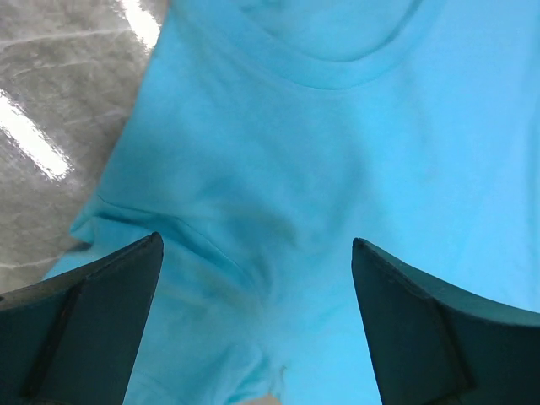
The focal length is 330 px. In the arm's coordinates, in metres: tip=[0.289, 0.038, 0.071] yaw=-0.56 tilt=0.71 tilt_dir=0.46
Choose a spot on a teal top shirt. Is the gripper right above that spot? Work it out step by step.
Teal top shirt: at (299, 128)
Where the gripper would land: (219, 207)
Error right in the image ≈ 0.051 m
Error up in the image ≈ 0.046 m
Image right, in the arm's axes = (cos(yaw), sin(yaw)) = (cos(-0.56), sin(-0.56)) = (0.847, -0.531)
Image up, in the arm's axes = (-sin(yaw), cos(yaw)) = (0.531, 0.847)
Move = error right × image right + error up × image up = 0.051 × (0.847, -0.531) + 0.046 × (0.531, 0.847) = (0.068, 0.012) m
Target = tip + move = (0.289, 0.038) + (0.068, 0.012) = (0.357, 0.050) m
Distance to move = √(0.068² + 0.012²) = 0.069 m
Lined up (within 0.02 m)? 0.069 ≥ 0.02, so no
